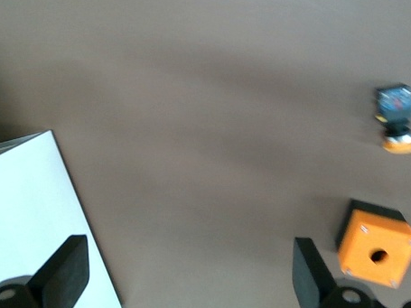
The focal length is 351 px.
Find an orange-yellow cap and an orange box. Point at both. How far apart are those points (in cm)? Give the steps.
Orange-yellow cap: at (400, 146), depth ~ 42.7 cm
Orange box: at (378, 246), depth ~ 43.5 cm
Difference in the image plane ~ 12.7 cm
Depth difference = 43.5 - 42.7 = 0.8 cm
Total distance = sqrt(difference in the image plane**2 + depth difference**2) = sqrt(12.7**2 + 0.8**2) = 12.7 cm
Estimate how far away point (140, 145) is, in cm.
51.6
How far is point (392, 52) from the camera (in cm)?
42.3
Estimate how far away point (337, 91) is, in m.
0.448
